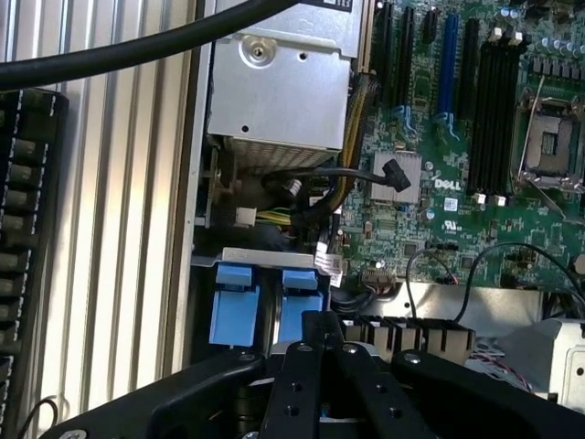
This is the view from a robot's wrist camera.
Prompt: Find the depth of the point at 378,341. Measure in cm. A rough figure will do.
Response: 25

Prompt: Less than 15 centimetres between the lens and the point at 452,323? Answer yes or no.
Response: no

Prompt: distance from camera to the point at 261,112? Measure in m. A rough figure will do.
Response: 0.16

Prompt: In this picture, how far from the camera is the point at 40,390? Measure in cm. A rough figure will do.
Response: 31

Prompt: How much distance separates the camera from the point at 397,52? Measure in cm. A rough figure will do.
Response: 32

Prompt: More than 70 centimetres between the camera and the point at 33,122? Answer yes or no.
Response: no

